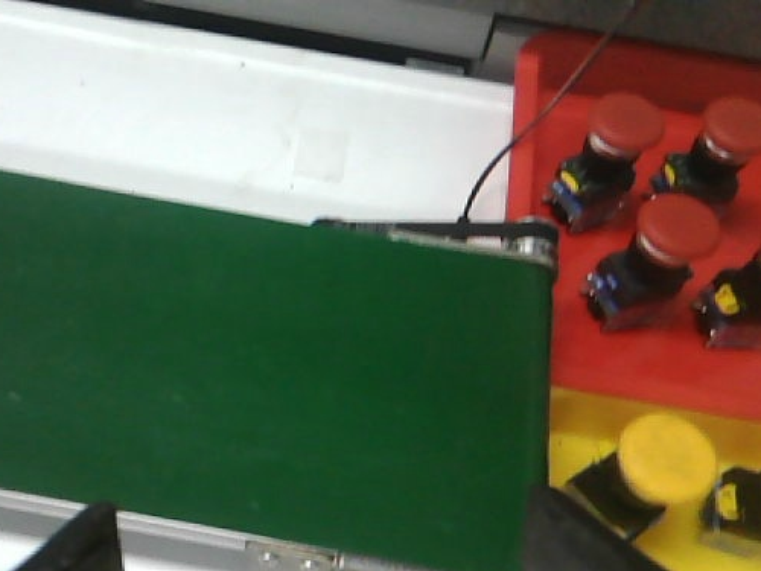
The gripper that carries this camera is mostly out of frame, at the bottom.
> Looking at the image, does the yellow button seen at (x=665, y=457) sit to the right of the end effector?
yes
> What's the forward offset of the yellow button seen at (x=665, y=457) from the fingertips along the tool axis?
155 mm
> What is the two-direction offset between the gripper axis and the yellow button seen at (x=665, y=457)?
right by 133 mm and down by 69 mm
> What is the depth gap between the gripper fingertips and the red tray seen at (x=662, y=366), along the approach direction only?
261 mm
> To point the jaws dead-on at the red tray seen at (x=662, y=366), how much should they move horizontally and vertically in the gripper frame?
right by 180 mm and down by 74 mm
